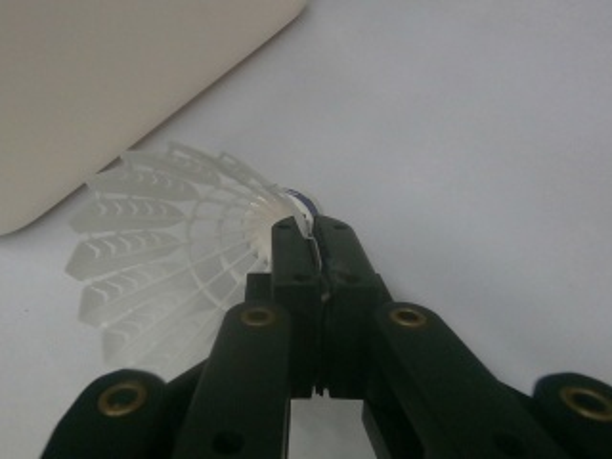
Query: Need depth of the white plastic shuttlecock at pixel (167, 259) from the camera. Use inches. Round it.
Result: ~6 in
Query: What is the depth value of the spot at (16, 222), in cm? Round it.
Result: ~17 cm
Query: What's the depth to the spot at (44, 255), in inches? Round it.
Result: ~7 in
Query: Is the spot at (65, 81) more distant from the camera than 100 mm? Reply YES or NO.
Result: YES
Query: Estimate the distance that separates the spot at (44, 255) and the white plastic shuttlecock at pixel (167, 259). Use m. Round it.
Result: ~0.07 m
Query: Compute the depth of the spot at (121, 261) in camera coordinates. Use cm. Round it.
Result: ~16 cm
